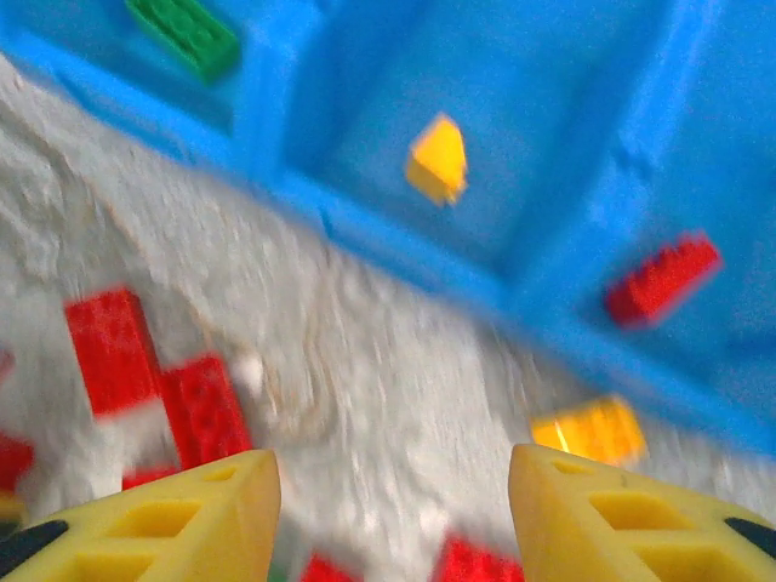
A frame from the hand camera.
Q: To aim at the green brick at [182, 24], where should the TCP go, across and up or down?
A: Left: 12.8 centimeters and up: 9.8 centimeters.
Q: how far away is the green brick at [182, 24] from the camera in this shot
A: 28.9 centimeters.
